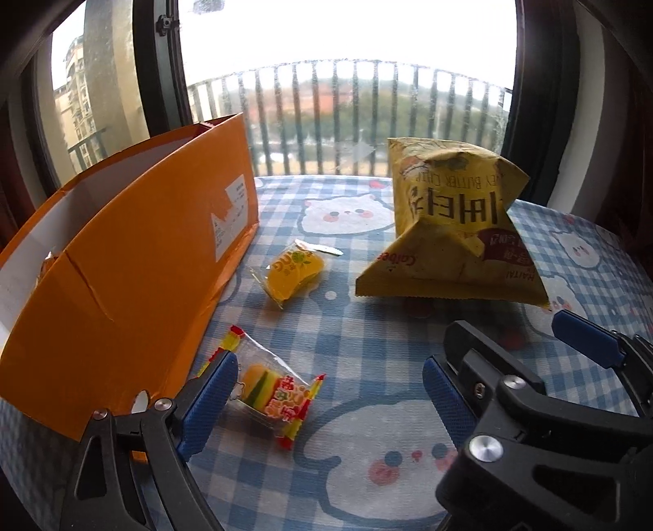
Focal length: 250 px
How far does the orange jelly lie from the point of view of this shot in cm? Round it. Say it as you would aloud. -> eighteen centimetres
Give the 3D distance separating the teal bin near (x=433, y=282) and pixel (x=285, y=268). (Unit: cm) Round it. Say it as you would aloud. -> teal bin not visible
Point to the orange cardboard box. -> (x=122, y=278)
